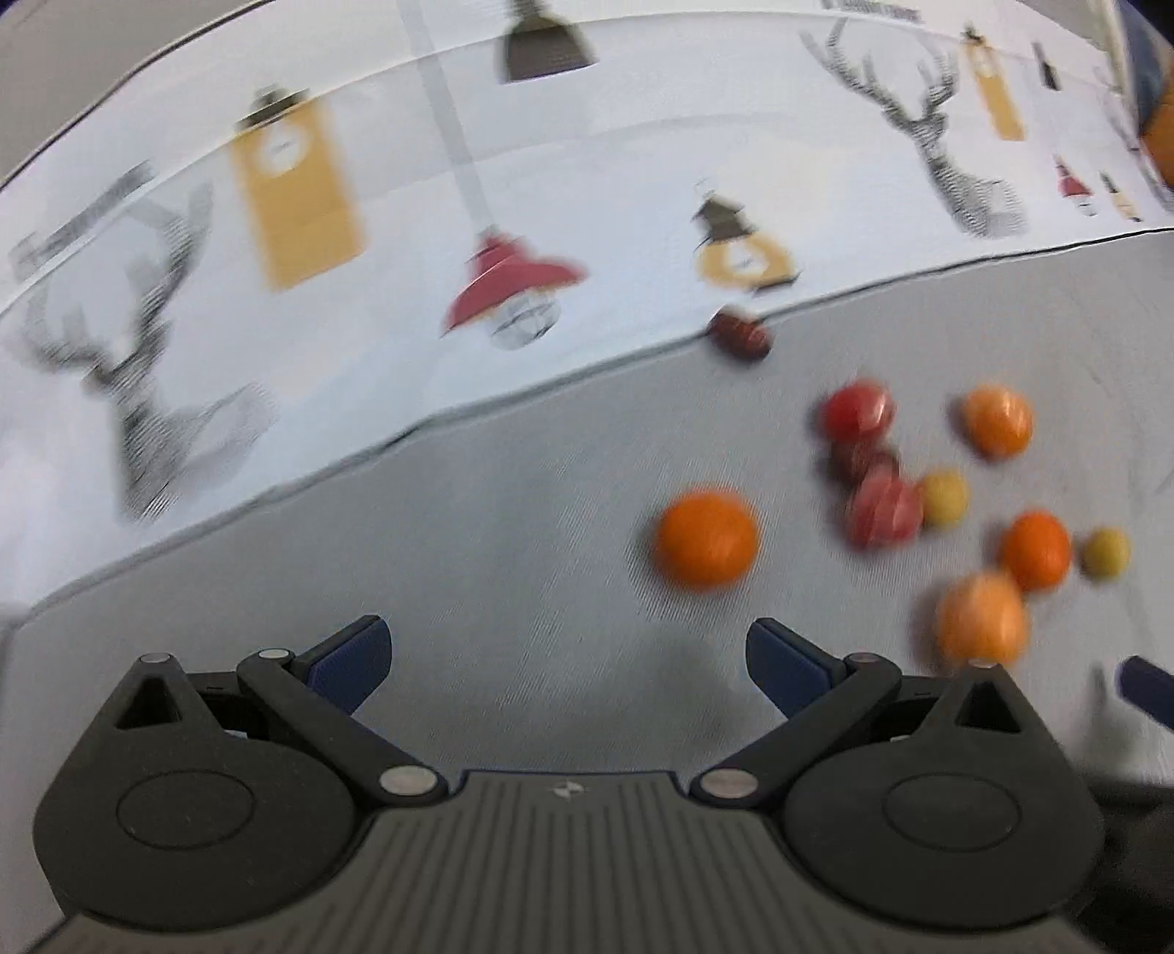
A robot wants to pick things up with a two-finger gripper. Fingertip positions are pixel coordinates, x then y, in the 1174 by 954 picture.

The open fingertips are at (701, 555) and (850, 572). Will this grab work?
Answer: No

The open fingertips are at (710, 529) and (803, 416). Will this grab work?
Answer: No

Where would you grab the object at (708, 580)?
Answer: [[630, 535], [781, 566]]

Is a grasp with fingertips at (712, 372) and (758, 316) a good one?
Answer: Yes

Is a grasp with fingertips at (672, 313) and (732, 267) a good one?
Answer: No

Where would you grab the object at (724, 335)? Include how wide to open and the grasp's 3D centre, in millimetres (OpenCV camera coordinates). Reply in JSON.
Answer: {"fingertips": [[701, 371], [768, 316]], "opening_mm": 59, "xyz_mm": [84, -75, 260]}

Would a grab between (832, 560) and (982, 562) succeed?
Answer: No

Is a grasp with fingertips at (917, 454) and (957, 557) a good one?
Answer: Yes

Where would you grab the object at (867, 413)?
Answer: [[820, 498], [971, 484]]

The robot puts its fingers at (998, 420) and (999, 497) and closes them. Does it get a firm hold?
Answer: No

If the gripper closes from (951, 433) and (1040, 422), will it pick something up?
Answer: Yes

